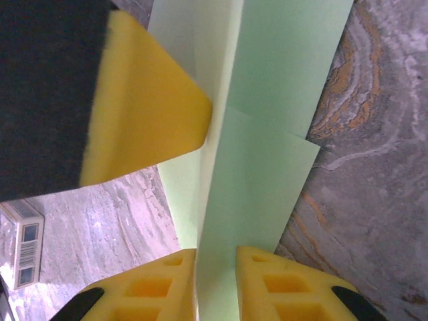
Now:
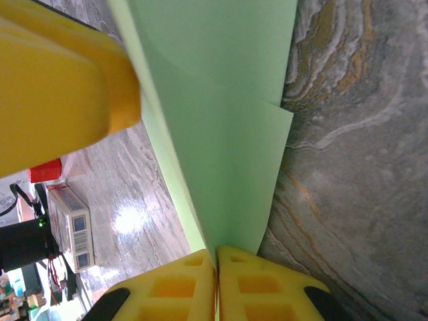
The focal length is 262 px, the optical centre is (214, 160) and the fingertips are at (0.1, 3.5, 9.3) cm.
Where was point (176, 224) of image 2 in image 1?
[169, 233]
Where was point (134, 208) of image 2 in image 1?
[114, 216]
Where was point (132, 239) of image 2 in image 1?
[104, 250]
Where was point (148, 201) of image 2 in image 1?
[134, 210]
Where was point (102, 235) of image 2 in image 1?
[59, 246]
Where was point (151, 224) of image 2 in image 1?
[135, 233]
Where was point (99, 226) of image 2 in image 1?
[56, 236]
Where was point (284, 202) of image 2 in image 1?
[293, 213]
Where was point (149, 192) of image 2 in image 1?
[138, 200]
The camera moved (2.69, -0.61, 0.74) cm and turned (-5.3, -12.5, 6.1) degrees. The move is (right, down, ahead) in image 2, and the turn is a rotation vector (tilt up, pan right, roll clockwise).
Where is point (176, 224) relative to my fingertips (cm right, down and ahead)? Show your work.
Match in image 1: (169, 233)
Lens distortion: small
Corrected for the turn = (169, 233) rotated by (5.3, 12.5, -6.1) degrees = (233, 208)
Disparity in x = 233 - 176 = 57 px
Pixels from centre = 233 - 214 = 19 px
Depth = (focal length * move right - pixels from centre * move ahead) / disparity = (262 * 2.69 - 19 * 0.74) / 57 = (704.78 - 14.06) / 57 = 690.72 / 57 = 12.1 cm
Right of the camera = (x - centre x) * depth / focal length = (176 - 214) * 12.1 / 262 = -1.8 cm
Down from the camera = (y - centre y) * depth / focal length = (224 - 160) * 12.1 / 262 = 3.0 cm
From the fingertips = (right, down, depth) - fingertips = (-1.8, 3.0, 12.1) - (0.1, 3.5, 9.3) = (-1.9, -0.5, 2.8) cm
Between the fingers? no
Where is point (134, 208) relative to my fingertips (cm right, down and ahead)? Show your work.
Match in image 1: (114, 216)
Lens distortion: small
Corrected for the turn = (114, 216) rotated by (5.3, 12.5, -6.1) degrees = (181, 195)
Disparity in x = 181 - 134 = 47 px
Pixels from centre = 181 - 214 = -33 px
Depth = (focal length * move right - pixels from centre * move ahead) / disparity = (262 * 2.69 - (-33) * 0.74) / 47 = (704.78 - (-24.42)) / 47 = 729.2 / 47 = 15.5 cm
Right of the camera = (x - centre x) * depth / focal length = (134 - 214) * 15.5 / 262 = -4.7 cm
Down from the camera = (y - centre y) * depth / focal length = (208 - 160) * 15.5 / 262 = 2.8 cm
From the fingertips = (right, down, depth) - fingertips = (-4.7, 2.8, 15.5) - (0.1, 3.5, 9.3) = (-4.8, -0.7, 6.2) cm
Between the fingers? no
